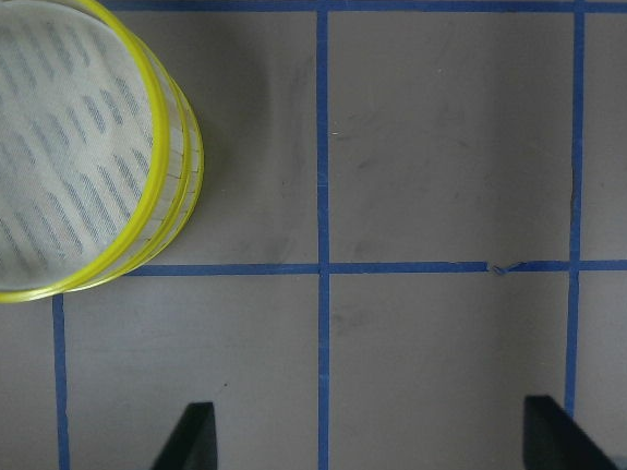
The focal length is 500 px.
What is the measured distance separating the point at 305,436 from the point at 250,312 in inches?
5.13

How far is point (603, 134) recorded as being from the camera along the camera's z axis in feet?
1.489

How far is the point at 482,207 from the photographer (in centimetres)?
46.1

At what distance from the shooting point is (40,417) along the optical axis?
48.0cm

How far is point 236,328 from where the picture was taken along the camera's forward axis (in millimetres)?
472

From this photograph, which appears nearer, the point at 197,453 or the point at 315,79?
the point at 197,453

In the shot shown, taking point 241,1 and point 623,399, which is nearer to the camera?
point 241,1

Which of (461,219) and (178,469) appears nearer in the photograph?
(178,469)

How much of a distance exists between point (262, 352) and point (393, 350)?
0.122 meters

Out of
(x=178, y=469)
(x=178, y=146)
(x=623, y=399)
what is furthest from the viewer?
(x=623, y=399)

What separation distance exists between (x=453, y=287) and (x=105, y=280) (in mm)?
303

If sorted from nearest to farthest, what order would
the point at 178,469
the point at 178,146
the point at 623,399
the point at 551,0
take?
1. the point at 178,469
2. the point at 178,146
3. the point at 551,0
4. the point at 623,399

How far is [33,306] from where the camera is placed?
18.52 inches

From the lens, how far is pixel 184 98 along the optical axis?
43.4 centimetres

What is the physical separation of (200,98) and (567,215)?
354 mm

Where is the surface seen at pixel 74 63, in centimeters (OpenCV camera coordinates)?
(-17.2, -12.3, 36.6)

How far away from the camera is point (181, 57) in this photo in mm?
448

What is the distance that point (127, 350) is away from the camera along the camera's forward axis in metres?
0.474

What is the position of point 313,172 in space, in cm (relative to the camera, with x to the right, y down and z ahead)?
(0.0, -5.7, 45.9)

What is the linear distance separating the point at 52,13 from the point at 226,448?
0.393 m

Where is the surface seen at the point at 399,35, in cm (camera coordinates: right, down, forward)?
(7.8, -18.0, 44.7)

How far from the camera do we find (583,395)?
47.9 centimetres

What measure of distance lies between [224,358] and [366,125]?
25.2cm
